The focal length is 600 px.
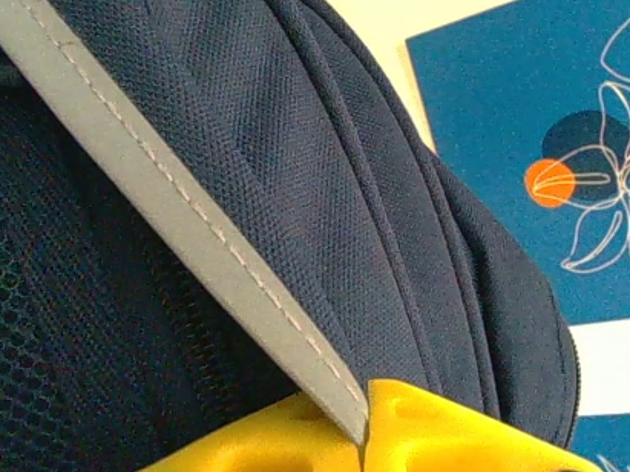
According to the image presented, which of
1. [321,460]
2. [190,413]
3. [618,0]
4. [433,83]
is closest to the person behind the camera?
[321,460]

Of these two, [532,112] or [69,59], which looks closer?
[69,59]

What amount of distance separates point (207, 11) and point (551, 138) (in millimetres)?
697

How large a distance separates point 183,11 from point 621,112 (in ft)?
2.298

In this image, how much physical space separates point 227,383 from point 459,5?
0.735 metres

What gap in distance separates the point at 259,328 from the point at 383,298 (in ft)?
0.127

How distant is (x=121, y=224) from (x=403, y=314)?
0.169ft

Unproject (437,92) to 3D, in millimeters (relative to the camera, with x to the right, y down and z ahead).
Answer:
(161, -188, 773)

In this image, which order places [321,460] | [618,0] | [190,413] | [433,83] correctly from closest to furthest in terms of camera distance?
[321,460], [190,413], [618,0], [433,83]

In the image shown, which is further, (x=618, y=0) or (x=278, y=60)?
(x=618, y=0)

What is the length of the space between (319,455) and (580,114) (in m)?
0.723

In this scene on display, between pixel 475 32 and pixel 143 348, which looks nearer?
pixel 143 348

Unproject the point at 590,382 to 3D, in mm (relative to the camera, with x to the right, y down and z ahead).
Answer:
(359, 190, 774)

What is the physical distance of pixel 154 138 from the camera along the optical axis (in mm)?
78

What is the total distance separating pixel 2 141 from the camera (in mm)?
95

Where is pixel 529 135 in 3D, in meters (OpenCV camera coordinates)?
(0.269, -0.126, 0.732)

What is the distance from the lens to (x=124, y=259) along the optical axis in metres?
0.096

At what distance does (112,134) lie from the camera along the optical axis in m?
0.077

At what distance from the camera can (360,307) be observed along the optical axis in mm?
104

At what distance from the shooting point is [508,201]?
2.512ft

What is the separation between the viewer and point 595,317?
0.750 metres

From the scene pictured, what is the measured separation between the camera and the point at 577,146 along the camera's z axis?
70.9cm

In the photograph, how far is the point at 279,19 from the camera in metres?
0.114
